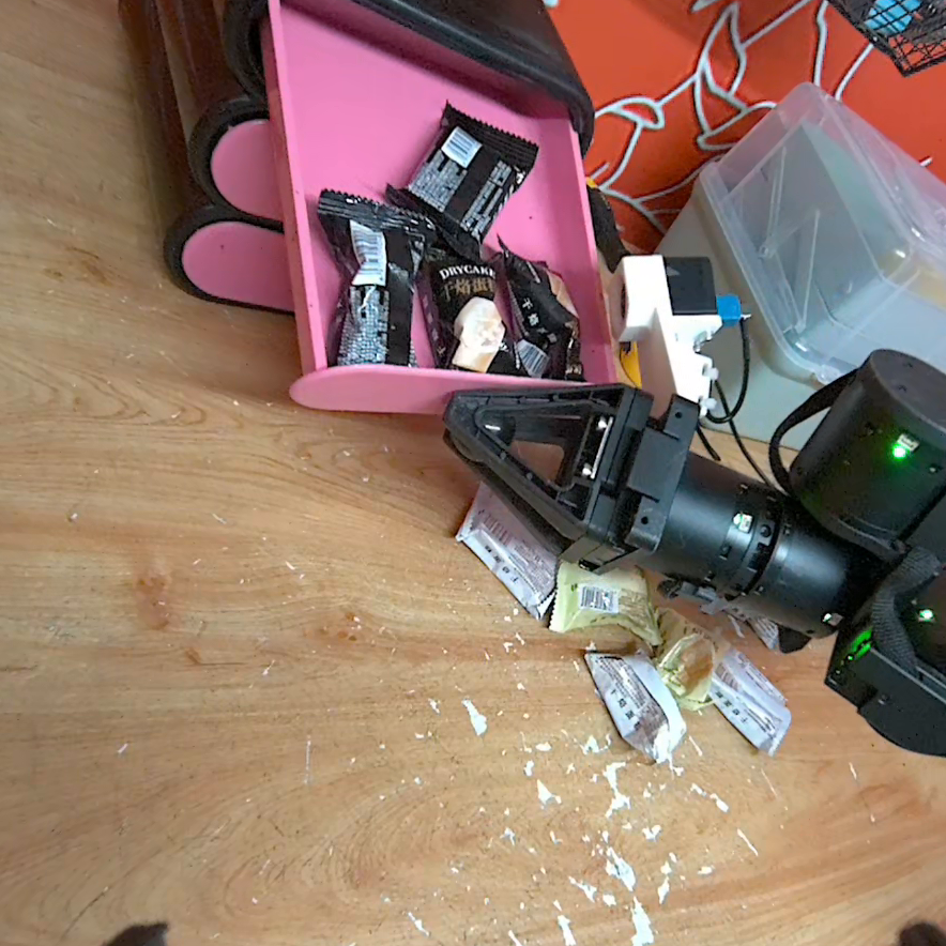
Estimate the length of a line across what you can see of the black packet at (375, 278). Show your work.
True span ≈ 7.0 cm
Edge pixels: (375, 201), (375, 363)
Span in pixels = 363 - 201 = 162 px
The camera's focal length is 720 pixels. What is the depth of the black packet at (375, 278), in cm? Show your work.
Distance = focal length * true span / span in pixels = 720 * 7.0 / 162 = 31.1 cm
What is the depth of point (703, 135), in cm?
67.9
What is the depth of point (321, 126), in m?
0.331
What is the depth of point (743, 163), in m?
0.606
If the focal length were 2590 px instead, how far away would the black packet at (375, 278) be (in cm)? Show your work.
Distance = focal length * true span / span in pixels = 2590 * 7.0 / 162 = 111.9 cm
